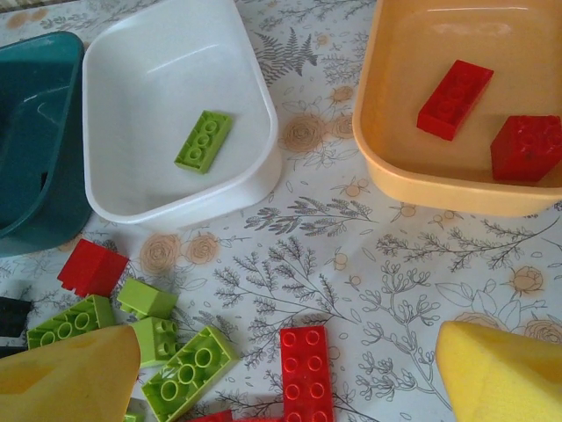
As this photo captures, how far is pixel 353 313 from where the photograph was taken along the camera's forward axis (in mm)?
252

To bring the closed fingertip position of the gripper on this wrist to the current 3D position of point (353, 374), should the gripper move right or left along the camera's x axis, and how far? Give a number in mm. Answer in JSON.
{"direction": "right", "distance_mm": 47}

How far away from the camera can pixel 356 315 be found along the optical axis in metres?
0.25

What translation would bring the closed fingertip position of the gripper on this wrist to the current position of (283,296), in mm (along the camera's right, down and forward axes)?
(-1, 32, 176)

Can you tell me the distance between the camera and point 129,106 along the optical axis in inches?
14.98

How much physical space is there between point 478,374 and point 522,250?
0.697 ft

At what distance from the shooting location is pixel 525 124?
0.769 ft

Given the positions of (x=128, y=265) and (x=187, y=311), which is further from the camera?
(x=128, y=265)

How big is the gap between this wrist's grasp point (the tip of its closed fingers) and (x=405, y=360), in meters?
0.17

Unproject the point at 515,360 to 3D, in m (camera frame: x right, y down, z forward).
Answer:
(0.047, 0.030, 0.068)

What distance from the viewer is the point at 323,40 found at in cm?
37.0

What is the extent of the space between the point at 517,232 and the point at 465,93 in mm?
118

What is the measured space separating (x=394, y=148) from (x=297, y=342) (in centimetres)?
17.9

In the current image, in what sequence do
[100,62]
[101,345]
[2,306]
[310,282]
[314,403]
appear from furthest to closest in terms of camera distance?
[100,62]
[2,306]
[310,282]
[314,403]
[101,345]

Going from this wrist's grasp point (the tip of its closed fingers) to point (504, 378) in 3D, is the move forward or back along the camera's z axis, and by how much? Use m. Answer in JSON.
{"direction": "back", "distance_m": 0.027}

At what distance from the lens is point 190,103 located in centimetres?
37.2

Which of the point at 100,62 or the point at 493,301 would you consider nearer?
the point at 493,301

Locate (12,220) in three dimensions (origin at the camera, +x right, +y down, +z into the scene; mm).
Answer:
(-289, 10, 361)

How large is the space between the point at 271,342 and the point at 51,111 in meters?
0.39

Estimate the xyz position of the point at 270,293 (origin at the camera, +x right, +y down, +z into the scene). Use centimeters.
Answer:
(-1.0, 6.5, 27.2)

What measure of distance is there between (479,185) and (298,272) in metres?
0.14

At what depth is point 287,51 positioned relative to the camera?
0.38 metres

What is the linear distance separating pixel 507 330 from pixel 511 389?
0.653 ft

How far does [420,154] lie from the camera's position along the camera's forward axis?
0.29 metres

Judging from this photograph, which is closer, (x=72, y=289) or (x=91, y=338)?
(x=91, y=338)

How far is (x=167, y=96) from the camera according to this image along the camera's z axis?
38.3 centimetres

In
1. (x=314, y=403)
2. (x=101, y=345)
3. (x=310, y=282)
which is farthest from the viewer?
(x=310, y=282)
